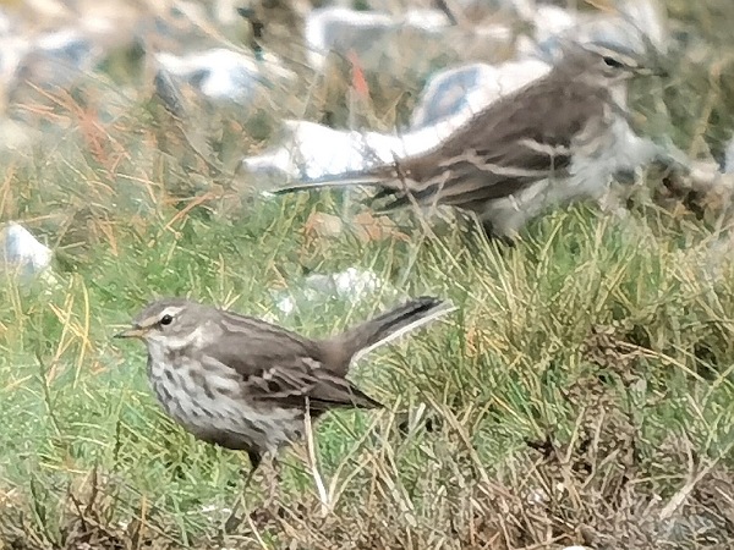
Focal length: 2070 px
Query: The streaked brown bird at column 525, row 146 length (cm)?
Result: about 16.4 cm
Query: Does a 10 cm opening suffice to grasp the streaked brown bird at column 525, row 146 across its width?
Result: yep
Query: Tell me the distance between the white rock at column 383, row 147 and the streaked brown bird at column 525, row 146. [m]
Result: about 0.059 m
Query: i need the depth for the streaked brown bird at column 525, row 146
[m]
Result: about 0.848 m
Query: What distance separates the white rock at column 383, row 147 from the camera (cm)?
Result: about 83.6 cm
